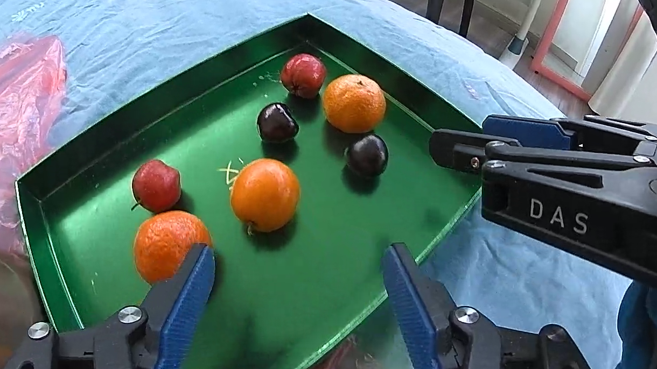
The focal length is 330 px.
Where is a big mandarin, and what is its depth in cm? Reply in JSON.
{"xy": [166, 236], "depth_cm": 15.4}
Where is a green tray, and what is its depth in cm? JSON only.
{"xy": [292, 290], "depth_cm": 17.9}
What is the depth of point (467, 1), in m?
1.07
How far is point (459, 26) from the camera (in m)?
1.27
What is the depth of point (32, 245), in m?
0.16
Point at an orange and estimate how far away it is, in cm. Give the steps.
Pixel: (355, 105)
Opposite edges: (322, 103), (385, 103)
Size in pixels = 385 − 322 = 63 px
Physical size ≈ 4.5 cm
Distance = focal length × physical size ÷ size in pixels = 330 × 4.5 ÷ 63 = 23.6 cm
